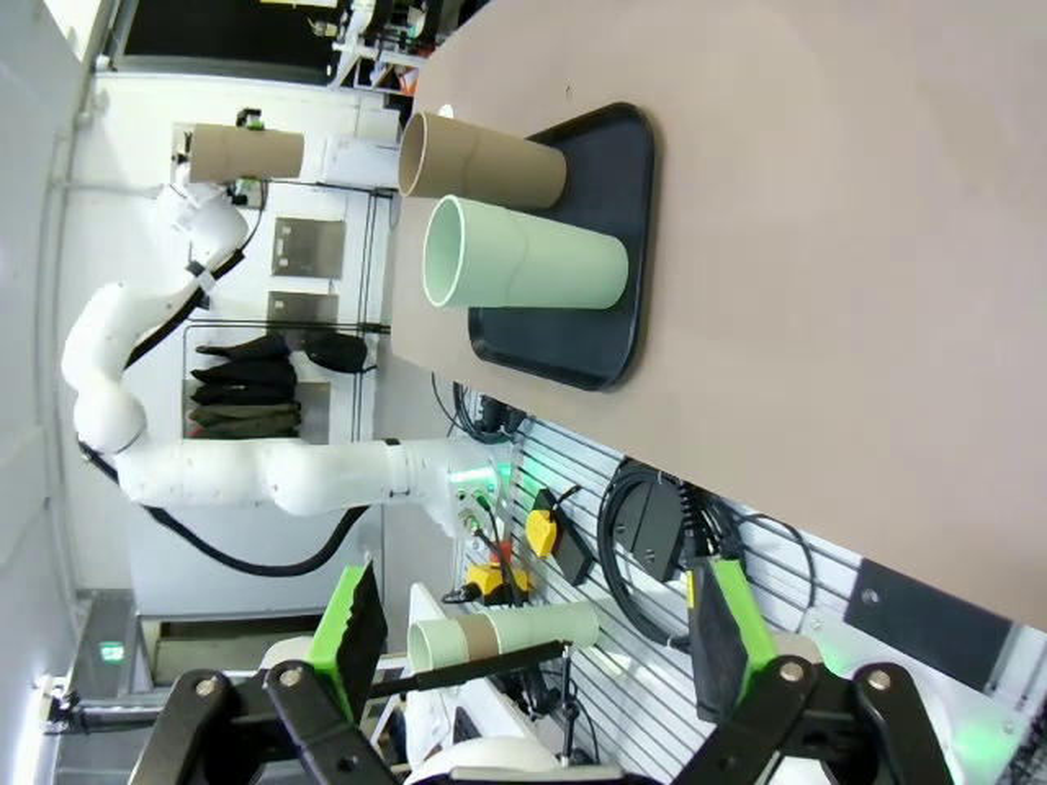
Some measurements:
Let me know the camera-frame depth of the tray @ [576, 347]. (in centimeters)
56.9 centimeters
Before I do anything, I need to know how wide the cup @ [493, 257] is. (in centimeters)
7.3 centimeters
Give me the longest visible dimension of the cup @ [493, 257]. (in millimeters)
172 millimeters
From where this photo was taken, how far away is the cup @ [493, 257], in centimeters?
42.4 centimeters
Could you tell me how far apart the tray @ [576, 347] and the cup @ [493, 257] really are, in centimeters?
17.0 centimeters
